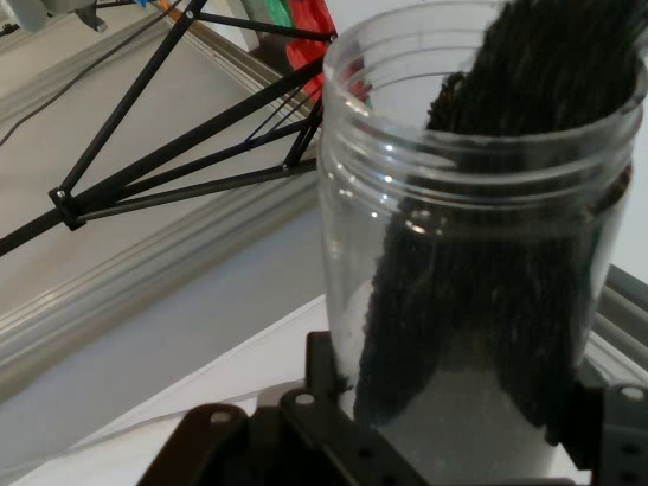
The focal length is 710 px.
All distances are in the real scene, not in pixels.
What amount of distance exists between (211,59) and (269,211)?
1072mm

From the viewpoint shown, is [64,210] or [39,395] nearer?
[64,210]

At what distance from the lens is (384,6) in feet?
2.252

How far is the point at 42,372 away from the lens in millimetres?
1100

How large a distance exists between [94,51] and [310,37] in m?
1.884

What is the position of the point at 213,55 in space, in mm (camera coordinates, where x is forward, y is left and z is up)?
(2108, 325, 554)

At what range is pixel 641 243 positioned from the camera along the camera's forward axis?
0.496m

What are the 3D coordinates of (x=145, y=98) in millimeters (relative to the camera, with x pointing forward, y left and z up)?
(2084, 522, 421)

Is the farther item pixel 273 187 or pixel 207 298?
pixel 273 187

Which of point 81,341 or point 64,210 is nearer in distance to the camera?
point 64,210

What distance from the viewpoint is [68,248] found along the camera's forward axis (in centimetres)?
133.5

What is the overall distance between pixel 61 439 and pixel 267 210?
1.601 ft

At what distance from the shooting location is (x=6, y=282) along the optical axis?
1305 mm

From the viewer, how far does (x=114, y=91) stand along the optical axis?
2.197 m

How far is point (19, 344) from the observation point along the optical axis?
109.1 centimetres

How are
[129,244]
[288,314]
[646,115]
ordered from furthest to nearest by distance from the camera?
[129,244] → [288,314] → [646,115]

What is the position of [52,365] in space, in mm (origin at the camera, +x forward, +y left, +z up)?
(1108, 421, -191)

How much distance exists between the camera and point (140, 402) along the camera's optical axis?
984 mm

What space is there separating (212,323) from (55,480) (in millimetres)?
298

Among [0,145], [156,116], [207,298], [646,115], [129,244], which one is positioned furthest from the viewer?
[0,145]

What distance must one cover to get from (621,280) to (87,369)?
0.764 metres

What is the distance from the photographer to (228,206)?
1218 millimetres

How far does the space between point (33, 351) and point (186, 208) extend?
346mm
